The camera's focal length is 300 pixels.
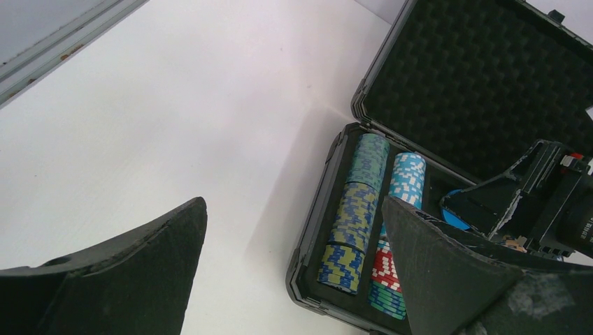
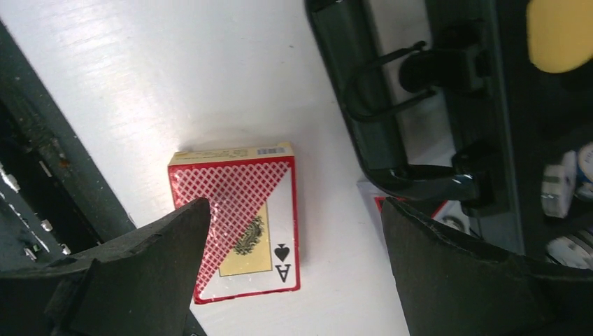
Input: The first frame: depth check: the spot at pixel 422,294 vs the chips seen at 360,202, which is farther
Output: The chips seen at 360,202 are the more distant one.
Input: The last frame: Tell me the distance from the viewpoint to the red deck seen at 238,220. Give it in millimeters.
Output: The red deck seen at 238,220 sits about 163 millimeters away.
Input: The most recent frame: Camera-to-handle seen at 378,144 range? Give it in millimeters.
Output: Somewhere near 161 millimeters.
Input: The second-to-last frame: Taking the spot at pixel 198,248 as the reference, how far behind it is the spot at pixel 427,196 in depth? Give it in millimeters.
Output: About 216 millimeters further away.
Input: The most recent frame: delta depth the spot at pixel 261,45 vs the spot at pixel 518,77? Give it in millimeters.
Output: Estimated 29 millimeters.
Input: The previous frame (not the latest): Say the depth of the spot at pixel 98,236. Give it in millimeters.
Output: Looks like 263 millimeters.
